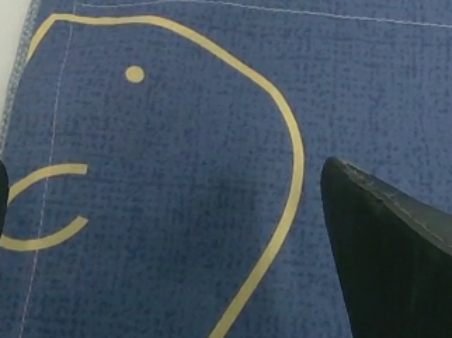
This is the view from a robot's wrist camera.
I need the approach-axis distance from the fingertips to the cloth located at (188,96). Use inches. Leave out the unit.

2.1

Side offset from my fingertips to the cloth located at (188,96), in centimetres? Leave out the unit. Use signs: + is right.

1.0

